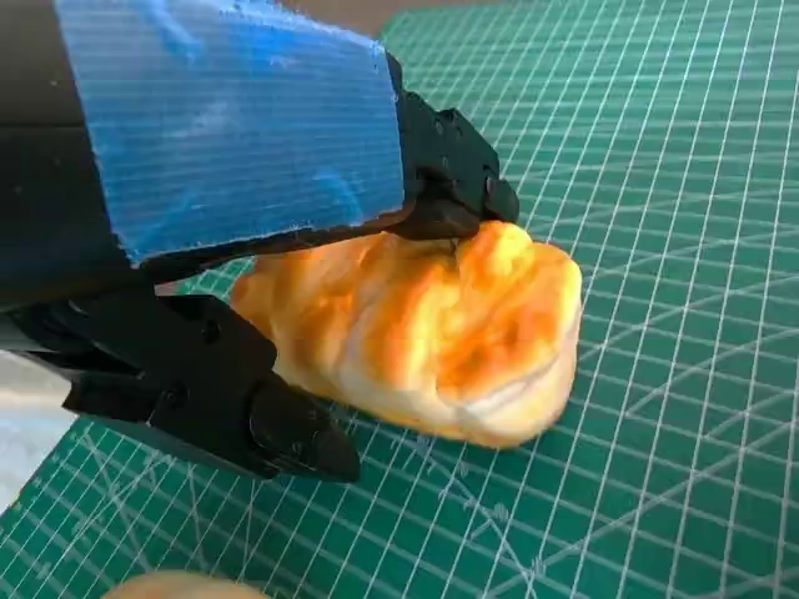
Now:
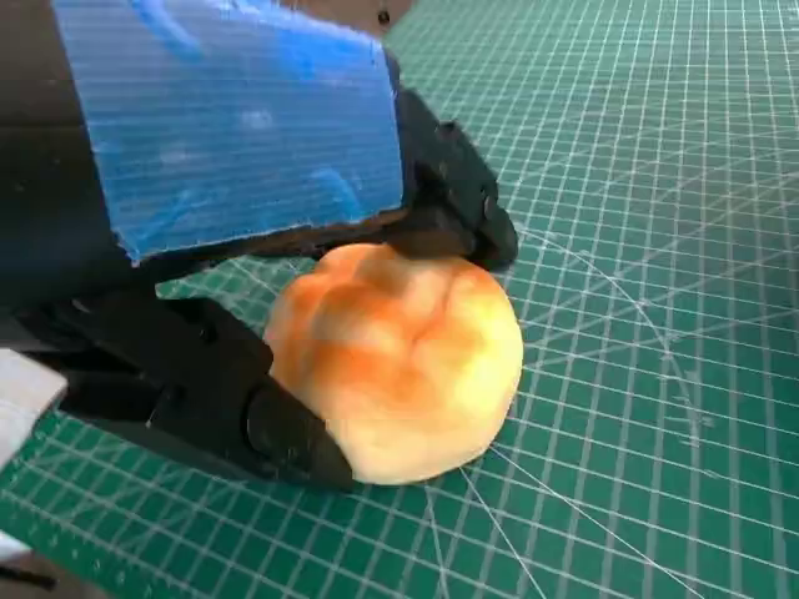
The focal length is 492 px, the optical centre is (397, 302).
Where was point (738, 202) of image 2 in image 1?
[754, 441]
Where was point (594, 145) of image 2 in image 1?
hidden
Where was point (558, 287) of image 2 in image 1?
[445, 585]
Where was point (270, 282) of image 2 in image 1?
[128, 505]
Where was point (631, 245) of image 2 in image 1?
[565, 514]
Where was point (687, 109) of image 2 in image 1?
[706, 225]
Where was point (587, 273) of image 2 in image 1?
[490, 565]
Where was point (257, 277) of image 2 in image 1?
[119, 494]
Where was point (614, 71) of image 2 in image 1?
[613, 147]
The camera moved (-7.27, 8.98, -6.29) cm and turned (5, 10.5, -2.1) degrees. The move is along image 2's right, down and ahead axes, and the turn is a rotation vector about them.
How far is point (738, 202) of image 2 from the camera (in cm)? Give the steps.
Match in image 1: (754, 441)
Lens distortion: small
Corrected for the turn = (754, 441) rotated by (-5, -10.5, 2.1) degrees = (633, 482)
Disparity in y = 482 - 202 = 280 px
Pixels from centre = 482 - 302 = 180 px
Depth = (focal length · move down - pixels from centre · move ahead) / disparity = (492 · 8.98 - 180 · (-6.29)) / 280 = (4418.16 - (-1132.2)) / 280 = 5550.36 / 280 = 19.8 cm
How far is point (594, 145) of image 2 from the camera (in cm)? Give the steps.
Match in image 1: hidden, so can't triangulate
Depth by eye ≈ 23.6 cm
